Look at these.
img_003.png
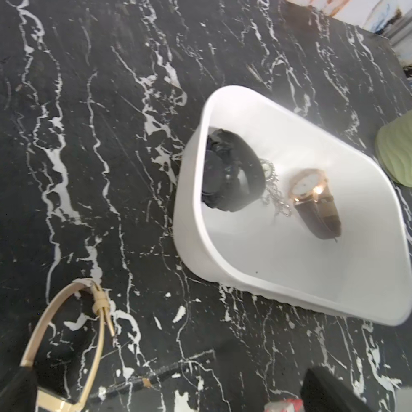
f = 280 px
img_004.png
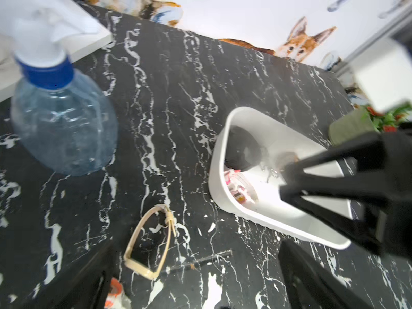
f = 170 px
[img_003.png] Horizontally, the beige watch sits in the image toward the right.
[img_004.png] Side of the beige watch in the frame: left.
